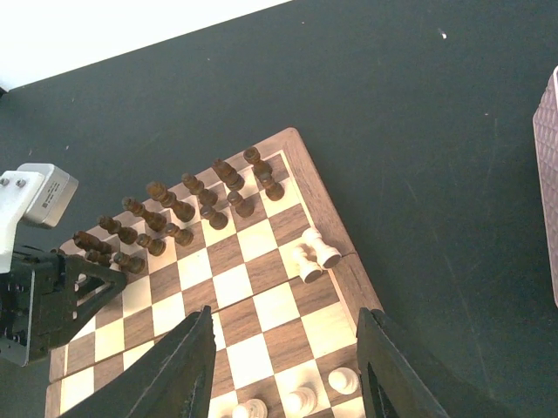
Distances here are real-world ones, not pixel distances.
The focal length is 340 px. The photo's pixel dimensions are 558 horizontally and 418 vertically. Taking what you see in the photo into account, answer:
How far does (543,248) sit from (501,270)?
31 mm

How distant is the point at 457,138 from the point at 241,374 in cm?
25.7

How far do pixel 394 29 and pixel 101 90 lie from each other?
450mm

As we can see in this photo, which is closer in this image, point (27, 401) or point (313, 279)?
point (313, 279)

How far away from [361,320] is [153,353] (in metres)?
0.053

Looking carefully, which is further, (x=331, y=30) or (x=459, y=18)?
(x=331, y=30)

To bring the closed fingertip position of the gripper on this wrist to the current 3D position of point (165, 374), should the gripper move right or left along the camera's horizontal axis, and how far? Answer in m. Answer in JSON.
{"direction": "left", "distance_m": 0.022}

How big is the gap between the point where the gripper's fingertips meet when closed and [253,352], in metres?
0.164

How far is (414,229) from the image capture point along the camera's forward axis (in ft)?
0.878

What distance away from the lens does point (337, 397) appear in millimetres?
212

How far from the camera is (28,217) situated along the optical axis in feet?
0.742

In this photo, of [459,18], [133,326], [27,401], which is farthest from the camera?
[459,18]

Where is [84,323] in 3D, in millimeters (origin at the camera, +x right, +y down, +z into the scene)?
(-148, 88, 262)

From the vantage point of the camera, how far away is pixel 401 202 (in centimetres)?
28.2

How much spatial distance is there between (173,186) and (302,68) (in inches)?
7.98

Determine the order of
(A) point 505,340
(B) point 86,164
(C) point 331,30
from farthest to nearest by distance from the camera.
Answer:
(B) point 86,164 > (C) point 331,30 > (A) point 505,340

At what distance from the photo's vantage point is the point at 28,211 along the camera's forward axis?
22.5 centimetres

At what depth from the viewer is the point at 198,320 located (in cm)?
8.2

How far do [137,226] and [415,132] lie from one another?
282 mm

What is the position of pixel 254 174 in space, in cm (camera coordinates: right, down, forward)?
(-1.9, -3.2, 31.2)

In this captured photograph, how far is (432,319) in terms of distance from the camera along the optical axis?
23.5 cm

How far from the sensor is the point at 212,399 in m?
0.239

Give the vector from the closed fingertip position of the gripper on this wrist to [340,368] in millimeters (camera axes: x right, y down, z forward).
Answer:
(38, 66, 116)

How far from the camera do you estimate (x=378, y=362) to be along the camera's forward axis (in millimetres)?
75

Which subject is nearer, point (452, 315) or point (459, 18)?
point (452, 315)

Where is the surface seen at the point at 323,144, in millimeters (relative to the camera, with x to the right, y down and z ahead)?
(47, -65, 338)

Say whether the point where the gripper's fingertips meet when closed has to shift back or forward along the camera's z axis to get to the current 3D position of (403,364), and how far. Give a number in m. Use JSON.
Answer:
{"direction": "back", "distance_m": 0.033}
